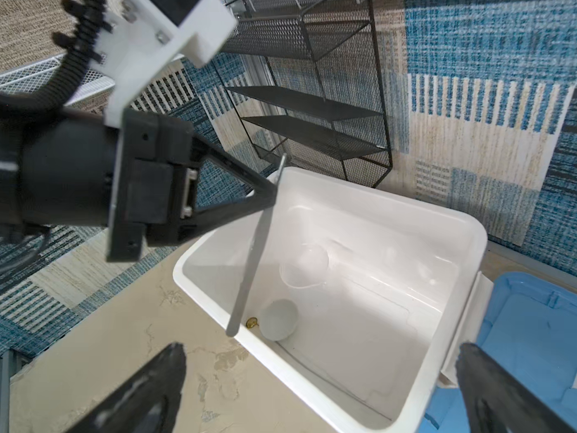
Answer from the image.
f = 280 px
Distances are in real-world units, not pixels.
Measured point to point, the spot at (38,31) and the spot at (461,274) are 711 millimeters apart.
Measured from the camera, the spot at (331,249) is 515 millimeters away.
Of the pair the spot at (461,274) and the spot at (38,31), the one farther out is the spot at (38,31).
